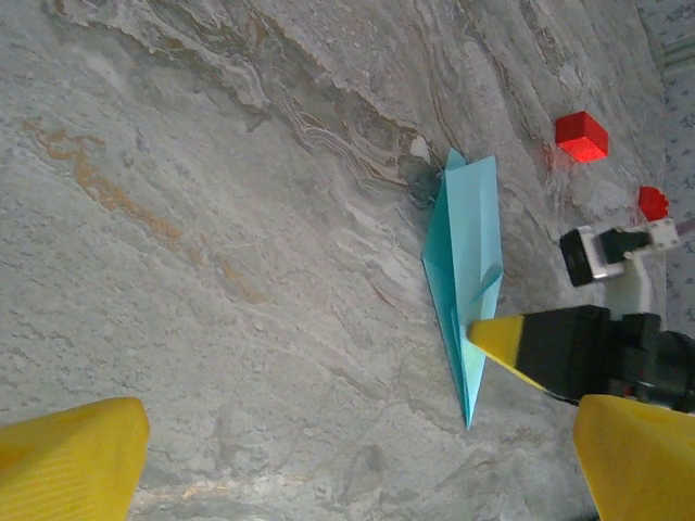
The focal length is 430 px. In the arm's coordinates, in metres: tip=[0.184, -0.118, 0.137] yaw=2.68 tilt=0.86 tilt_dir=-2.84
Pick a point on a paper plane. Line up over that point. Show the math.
Paper plane: at (467, 240)
Where the gripper would land: (174, 360)
Offset right in the picture ~ 0.198 m
Offset up in the picture ~ 0.072 m
Picture right, in the arm's axes = (cos(yaw), sin(yaw)) = (cos(2.68), sin(2.68)) = (-0.895, 0.445)
Picture up, in the arm's axes = (-sin(yaw), cos(yaw)) = (-0.445, -0.895)
Move = offset right * picture right + offset up * picture up = 0.198 * (-0.895, 0.445) + 0.072 * (-0.445, -0.895) = (-0.209, 0.024) m
Goal = tip + move = (0.184, -0.118) + (-0.209, 0.024) = (-0.025, -0.094) m
Length of the move = sqrt((-0.209)**2 + 0.024**2) = 0.210 m
Lined up to begin with (within 0.02 m)? 0.210 >= 0.02, so no
